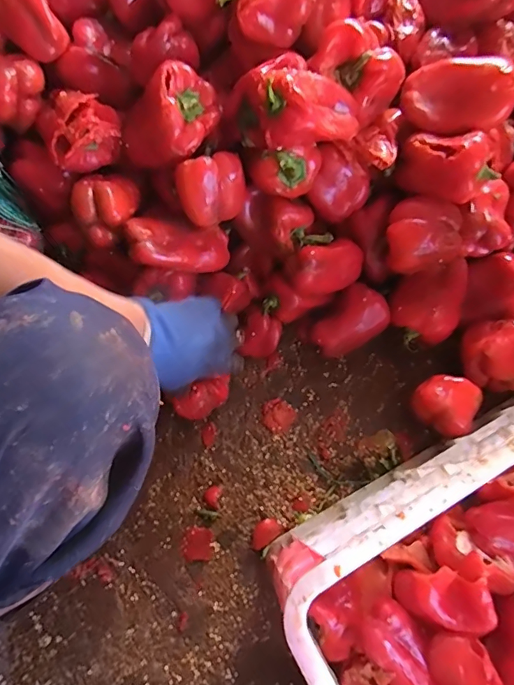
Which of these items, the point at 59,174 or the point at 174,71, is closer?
the point at 174,71

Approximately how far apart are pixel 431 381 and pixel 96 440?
0.505 metres

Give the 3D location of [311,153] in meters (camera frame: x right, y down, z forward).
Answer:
(0.065, -0.228, 0.556)

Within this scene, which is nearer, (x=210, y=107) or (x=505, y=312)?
(x=210, y=107)

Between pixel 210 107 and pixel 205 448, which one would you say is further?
pixel 205 448

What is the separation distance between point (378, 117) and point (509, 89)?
0.147 m

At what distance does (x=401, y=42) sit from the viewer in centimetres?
61.8

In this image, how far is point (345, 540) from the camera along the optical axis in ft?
1.871

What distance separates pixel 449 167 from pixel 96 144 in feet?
1.453

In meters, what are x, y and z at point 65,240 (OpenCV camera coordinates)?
(-0.284, -0.151, 0.668)

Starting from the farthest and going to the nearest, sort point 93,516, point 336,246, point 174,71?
1. point 336,246
2. point 174,71
3. point 93,516

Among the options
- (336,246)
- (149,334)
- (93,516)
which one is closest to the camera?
(93,516)

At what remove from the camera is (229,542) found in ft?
1.985

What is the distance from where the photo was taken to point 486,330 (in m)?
0.633

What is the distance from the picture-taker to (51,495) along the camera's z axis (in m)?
0.237

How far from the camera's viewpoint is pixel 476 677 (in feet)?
1.505

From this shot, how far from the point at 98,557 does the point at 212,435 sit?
218 millimetres

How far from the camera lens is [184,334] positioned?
18.60 inches

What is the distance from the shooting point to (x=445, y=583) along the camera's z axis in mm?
500

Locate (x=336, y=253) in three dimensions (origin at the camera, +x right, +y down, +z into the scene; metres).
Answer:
(0.104, -0.116, 0.602)

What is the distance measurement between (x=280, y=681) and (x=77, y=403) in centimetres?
52.1

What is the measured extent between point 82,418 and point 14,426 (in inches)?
1.20

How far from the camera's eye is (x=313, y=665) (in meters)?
0.317
